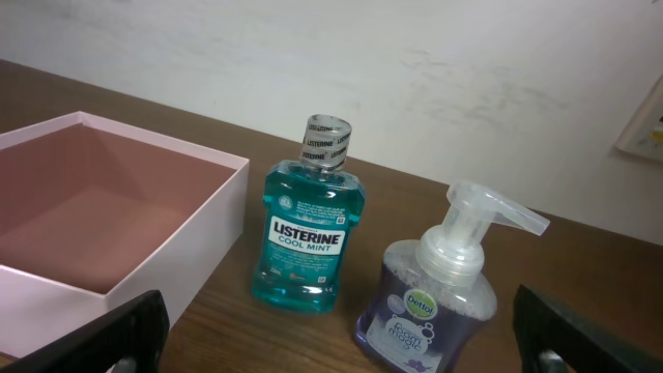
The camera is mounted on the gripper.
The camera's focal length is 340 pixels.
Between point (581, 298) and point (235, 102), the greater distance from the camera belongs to point (235, 102).
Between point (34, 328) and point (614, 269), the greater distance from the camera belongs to point (614, 269).
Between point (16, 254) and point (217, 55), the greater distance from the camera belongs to point (217, 55).
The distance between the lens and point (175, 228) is 36.4cm.
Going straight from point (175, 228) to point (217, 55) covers 36.9cm.
